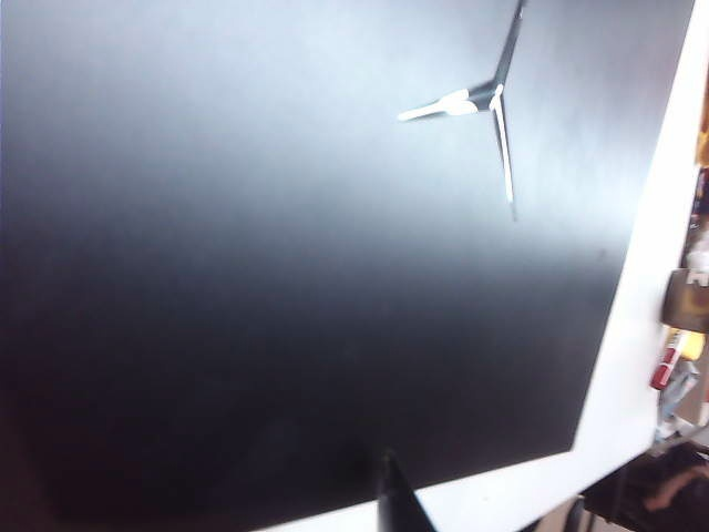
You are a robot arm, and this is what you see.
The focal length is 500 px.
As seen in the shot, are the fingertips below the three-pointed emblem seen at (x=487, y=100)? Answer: yes
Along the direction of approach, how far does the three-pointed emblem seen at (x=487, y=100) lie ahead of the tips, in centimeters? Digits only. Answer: 5.9
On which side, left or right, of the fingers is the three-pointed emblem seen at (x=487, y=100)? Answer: right
